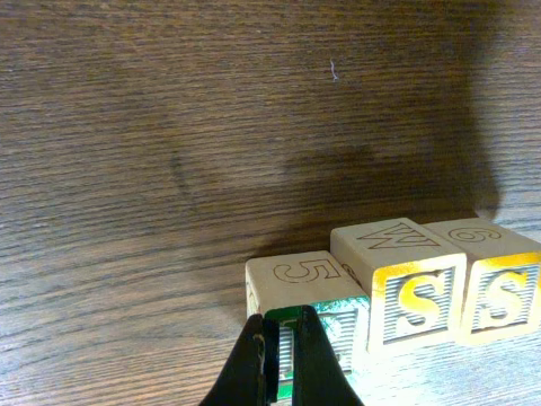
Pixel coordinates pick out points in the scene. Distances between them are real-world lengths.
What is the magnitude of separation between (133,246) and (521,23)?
14.7cm

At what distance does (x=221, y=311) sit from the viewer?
0.414ft

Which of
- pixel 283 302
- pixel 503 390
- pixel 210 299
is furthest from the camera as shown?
pixel 503 390

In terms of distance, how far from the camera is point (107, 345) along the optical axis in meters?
0.120

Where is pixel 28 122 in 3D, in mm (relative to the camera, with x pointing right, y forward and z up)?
(-65, 97, 22)

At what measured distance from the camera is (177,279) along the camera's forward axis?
4.69 inches

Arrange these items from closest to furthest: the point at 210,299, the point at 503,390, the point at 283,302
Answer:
the point at 283,302, the point at 210,299, the point at 503,390

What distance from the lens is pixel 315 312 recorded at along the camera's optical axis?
93mm

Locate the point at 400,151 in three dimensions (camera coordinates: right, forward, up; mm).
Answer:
(44, 124, 17)

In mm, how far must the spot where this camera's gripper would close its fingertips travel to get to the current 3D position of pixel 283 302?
9

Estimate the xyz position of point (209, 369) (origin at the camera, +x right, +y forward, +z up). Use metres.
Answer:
(-0.022, 0.132, -0.060)

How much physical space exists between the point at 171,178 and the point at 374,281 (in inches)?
2.57

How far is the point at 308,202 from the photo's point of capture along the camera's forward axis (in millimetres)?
122

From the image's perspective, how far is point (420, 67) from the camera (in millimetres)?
117

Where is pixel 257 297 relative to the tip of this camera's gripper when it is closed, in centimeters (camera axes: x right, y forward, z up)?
(-0.3, 0.6, 0.8)

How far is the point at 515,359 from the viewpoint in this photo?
168mm

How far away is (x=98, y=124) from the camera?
3.99 inches

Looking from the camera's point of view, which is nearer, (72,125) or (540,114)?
(72,125)

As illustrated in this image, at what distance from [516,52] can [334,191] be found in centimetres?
7.9

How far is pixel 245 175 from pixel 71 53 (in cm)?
5.7

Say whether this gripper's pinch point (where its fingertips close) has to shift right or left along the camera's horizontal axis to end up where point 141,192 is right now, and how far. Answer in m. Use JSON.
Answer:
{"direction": "left", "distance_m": 0.038}

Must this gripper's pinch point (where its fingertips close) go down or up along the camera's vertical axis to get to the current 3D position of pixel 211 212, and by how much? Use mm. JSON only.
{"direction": "up", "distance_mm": 31}

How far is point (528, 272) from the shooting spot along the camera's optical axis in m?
0.111

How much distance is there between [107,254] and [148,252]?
0.012m

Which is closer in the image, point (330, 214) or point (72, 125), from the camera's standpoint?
point (72, 125)
